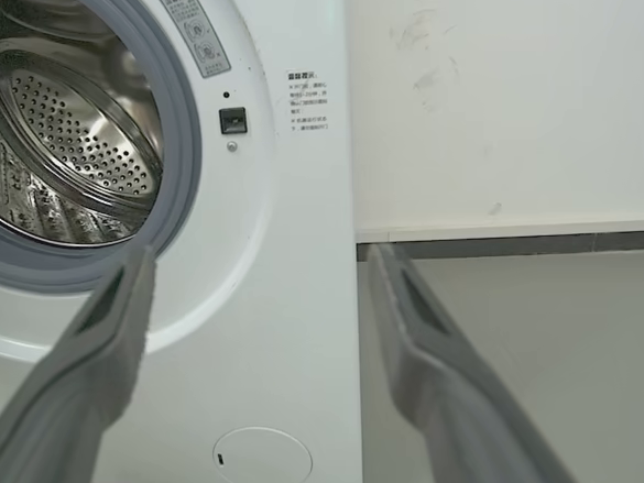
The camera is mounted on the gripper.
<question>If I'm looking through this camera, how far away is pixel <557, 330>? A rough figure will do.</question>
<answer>Somewhere near 96 cm.</answer>
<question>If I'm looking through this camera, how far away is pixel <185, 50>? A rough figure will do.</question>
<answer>Somewhere near 43 cm.</answer>
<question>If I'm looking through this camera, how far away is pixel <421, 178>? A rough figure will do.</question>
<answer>Somewhere near 109 cm.</answer>
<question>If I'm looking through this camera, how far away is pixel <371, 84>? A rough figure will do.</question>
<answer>Somewhere near 101 cm.</answer>
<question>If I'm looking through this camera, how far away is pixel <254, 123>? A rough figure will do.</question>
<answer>Somewhere near 45 cm.</answer>
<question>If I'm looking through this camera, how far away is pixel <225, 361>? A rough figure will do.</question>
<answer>Somewhere near 55 cm.</answer>
